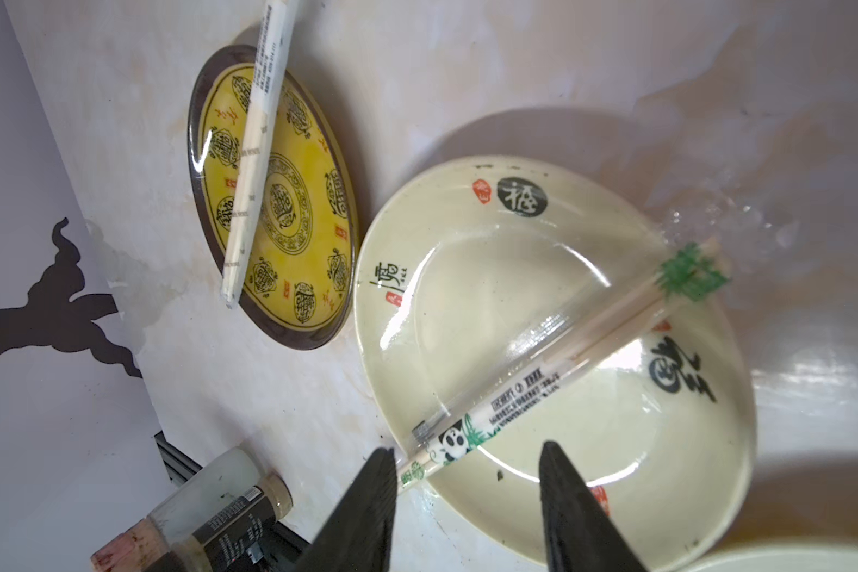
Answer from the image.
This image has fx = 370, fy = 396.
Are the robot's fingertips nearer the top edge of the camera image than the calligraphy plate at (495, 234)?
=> No.
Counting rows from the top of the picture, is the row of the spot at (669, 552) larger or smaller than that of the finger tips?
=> The row number is larger for the spot at (669, 552).
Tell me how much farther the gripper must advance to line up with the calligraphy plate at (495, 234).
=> Roughly 2.3 inches ahead of the tips.
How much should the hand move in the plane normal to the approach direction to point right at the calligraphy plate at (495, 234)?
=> Move 0.4 inches right and 1.4 inches up.
